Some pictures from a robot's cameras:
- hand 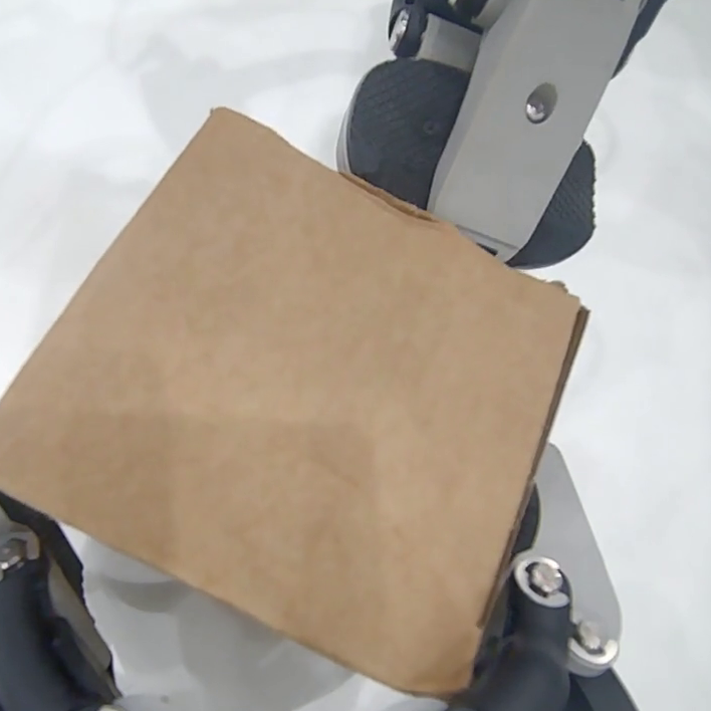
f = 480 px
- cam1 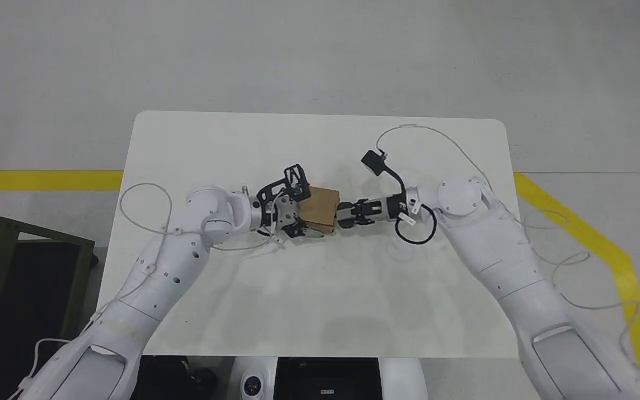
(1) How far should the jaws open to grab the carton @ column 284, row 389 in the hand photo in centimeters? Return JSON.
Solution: {"value_cm": 8.1}
